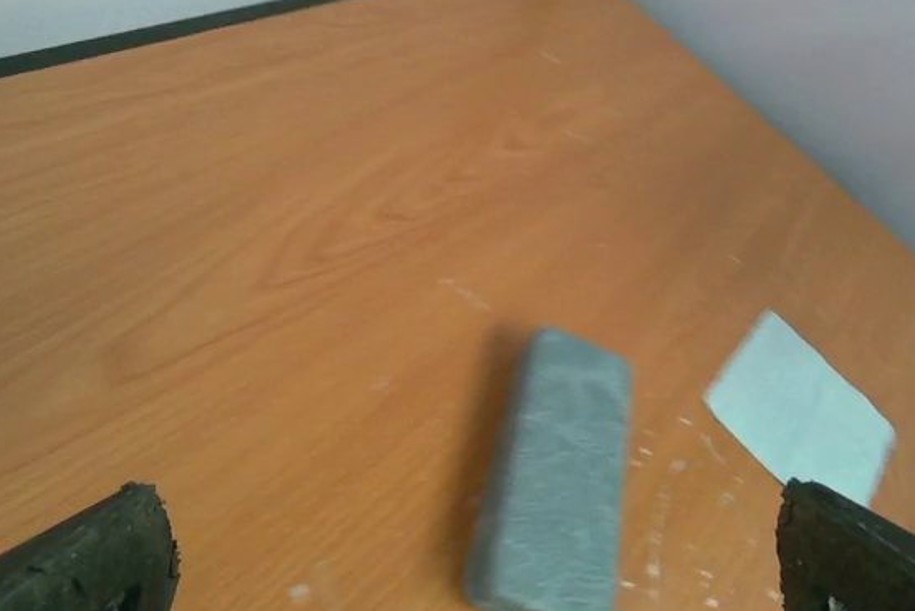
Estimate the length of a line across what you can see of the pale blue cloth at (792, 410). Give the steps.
Actual span ≈ 13.8 cm
Endpoints: (733, 355), (874, 487)
Span in the image = sqrt((874 - 733)^2 + (487 - 355)^2) = 193 px
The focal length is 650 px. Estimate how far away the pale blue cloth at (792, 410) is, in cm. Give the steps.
Depth = focal length * actual span / span in the image = 650 * 13.8 / 193 = 46.5 cm
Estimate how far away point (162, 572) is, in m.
0.099
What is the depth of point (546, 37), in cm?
64.7
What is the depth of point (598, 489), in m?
0.342
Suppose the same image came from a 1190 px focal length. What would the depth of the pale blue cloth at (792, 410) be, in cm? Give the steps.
Depth = focal length * actual span / span in the image = 1190 * 13.8 / 193 = 85.1 cm
